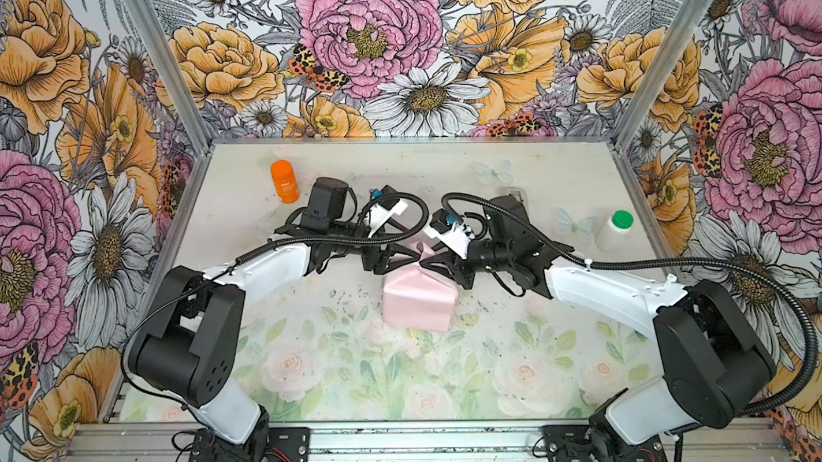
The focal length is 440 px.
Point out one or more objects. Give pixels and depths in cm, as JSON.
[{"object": "orange tube bottle", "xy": [284, 178], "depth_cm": 105.1}, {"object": "aluminium front rail", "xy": [434, 450], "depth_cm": 76.5}]
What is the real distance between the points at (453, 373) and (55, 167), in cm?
79.5
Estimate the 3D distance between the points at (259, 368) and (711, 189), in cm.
100.0
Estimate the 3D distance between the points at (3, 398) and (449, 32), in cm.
104.2
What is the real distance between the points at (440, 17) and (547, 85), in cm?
35.3
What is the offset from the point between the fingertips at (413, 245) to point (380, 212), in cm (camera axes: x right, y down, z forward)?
-6.1, -6.9, -8.1
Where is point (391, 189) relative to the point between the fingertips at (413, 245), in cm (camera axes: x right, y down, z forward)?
-4.2, -10.8, -7.3
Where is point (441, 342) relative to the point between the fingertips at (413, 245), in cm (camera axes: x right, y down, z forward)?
5.6, 20.1, 4.0
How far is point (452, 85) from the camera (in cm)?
114.8
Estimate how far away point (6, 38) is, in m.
0.640
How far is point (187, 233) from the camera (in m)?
1.046
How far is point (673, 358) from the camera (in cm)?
46.8
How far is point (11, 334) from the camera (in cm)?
64.5
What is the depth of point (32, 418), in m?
0.685
